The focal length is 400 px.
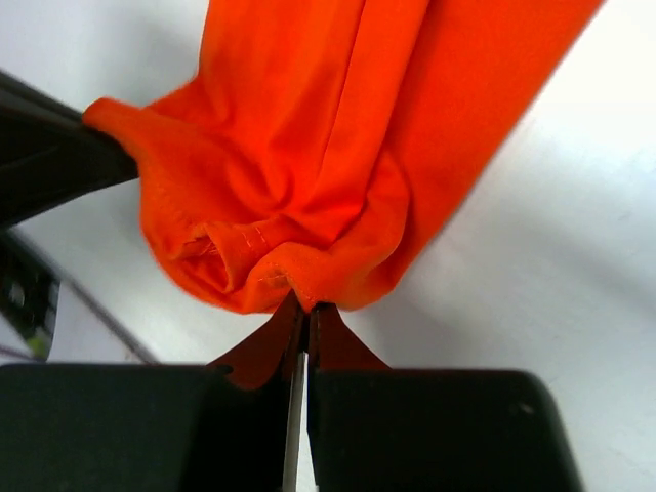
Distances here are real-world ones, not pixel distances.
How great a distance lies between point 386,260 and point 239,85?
0.377 ft

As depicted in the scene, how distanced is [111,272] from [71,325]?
8.1 centimetres

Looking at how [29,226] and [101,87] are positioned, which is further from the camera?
[29,226]

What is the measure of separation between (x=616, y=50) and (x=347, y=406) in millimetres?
166

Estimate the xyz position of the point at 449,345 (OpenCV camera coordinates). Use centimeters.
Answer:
(5.7, 4.4, 18.7)

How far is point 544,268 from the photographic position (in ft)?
0.530

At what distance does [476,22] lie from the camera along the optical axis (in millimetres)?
149

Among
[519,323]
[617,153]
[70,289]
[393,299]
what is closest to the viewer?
[617,153]

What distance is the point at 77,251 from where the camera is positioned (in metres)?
0.316

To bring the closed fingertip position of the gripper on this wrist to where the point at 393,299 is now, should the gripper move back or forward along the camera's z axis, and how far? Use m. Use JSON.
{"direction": "forward", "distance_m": 0.046}

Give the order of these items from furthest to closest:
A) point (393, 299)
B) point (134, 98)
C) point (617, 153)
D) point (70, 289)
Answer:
point (70, 289) > point (134, 98) > point (393, 299) > point (617, 153)

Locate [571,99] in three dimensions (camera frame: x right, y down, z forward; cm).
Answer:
(8.9, -5.6, 14.6)

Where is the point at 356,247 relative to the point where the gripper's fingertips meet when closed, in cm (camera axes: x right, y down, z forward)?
(1.8, -1.8, 1.3)

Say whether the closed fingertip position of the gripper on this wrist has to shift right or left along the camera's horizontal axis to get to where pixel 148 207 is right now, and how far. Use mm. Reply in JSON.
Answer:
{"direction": "left", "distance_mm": 70}

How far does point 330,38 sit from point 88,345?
0.308 metres

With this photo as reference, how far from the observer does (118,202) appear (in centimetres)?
28.0

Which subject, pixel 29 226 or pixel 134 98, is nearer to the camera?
pixel 134 98

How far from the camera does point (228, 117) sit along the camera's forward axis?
206 mm

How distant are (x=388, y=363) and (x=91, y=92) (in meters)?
0.261

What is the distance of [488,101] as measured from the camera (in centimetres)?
15.5

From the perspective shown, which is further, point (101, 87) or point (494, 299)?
point (101, 87)

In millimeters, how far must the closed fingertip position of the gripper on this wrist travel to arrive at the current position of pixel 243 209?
60

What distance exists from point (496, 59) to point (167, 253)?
15.0 centimetres

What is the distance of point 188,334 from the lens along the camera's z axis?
0.273 m

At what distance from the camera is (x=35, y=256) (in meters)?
0.347

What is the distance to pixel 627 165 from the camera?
5.58 inches

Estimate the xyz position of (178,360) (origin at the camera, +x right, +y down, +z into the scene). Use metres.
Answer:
(-0.106, 0.077, 0.283)
